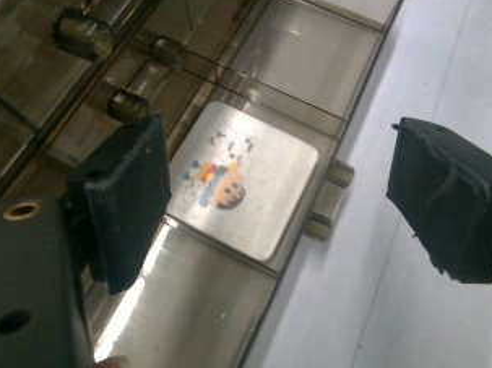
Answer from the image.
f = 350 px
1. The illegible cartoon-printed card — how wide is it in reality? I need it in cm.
5.6
